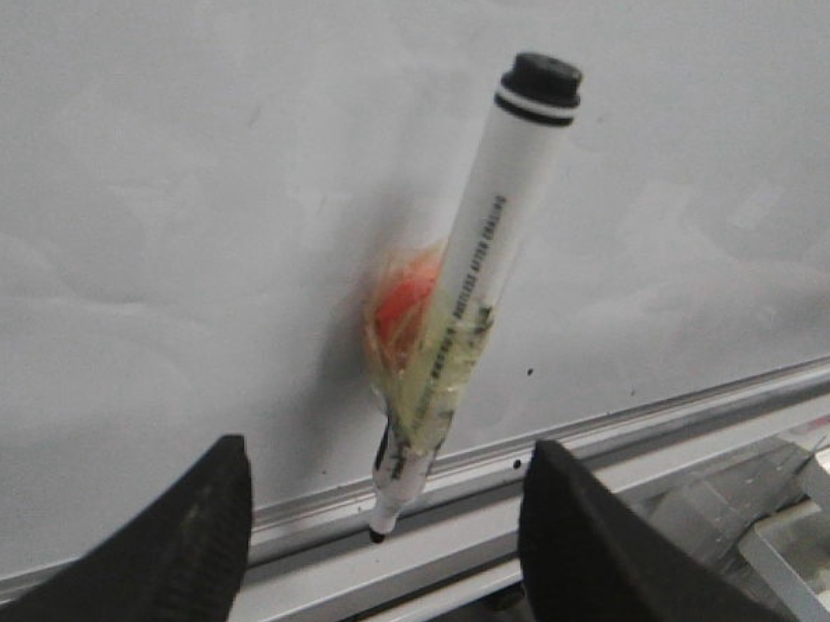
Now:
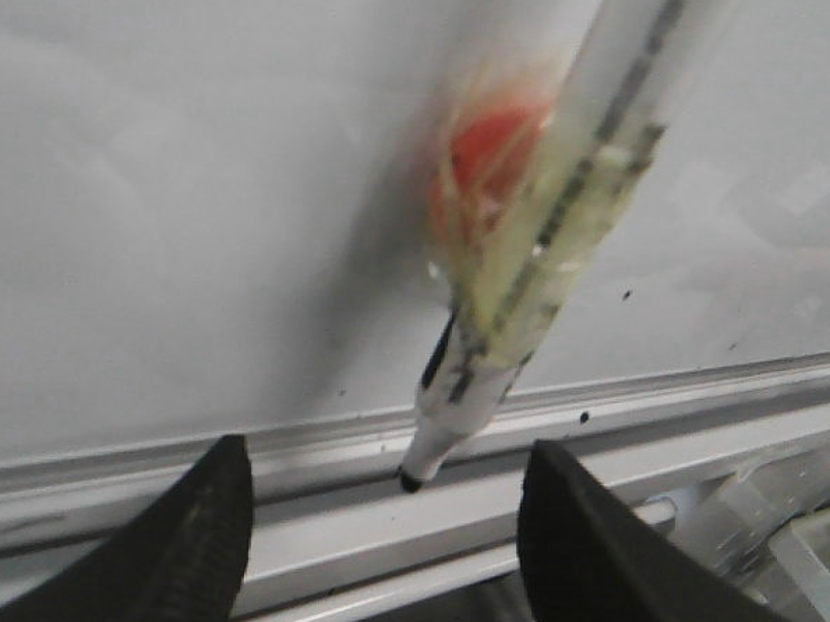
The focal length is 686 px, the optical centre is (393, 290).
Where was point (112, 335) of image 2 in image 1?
[163, 458]
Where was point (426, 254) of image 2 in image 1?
[368, 378]
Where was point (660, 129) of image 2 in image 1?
[489, 308]
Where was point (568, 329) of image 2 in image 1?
[489, 403]
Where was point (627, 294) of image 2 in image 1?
[530, 371]
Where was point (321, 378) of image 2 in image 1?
[306, 465]
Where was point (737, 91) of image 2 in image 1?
[572, 238]
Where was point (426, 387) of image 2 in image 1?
[377, 468]
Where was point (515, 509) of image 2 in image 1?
[483, 539]
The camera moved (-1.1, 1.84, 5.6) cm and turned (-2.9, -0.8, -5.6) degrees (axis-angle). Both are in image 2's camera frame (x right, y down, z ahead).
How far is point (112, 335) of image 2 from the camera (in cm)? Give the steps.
In image 1: (163, 458)
Lens distortion: small
Corrected for the turn = (163, 458) rotated by (2.9, 0.8, 5.6) degrees = (163, 399)
Disparity in y = 399 − 335 = 64 px
Pixels from centre = 399 − 290 = 109 px
Depth = (focal length × move down − pixels from centre × move ahead) / disparity = (686 × 1.84 − 109 × 5.6) / 64 = (1262.24 − 610.4) / 64 = 651.84 / 64 = 10.2 cm
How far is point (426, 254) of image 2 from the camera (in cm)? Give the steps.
In image 1: (368, 378)
Lens distortion: small
Corrected for the turn = (368, 378) rotated by (2.9, 0.8, 5.6) degrees = (371, 341)
Disparity in y = 341 − 254 = 87 px
Pixels from centre = 341 − 290 = 51 px
Depth = (focal length × move down − pixels from centre × move ahead) / disparity = (686 × 1.84 − 51 × 5.6) / 87 = (1262.24 − 285.6) / 87 = 976.64 / 87 = 11.2 cm
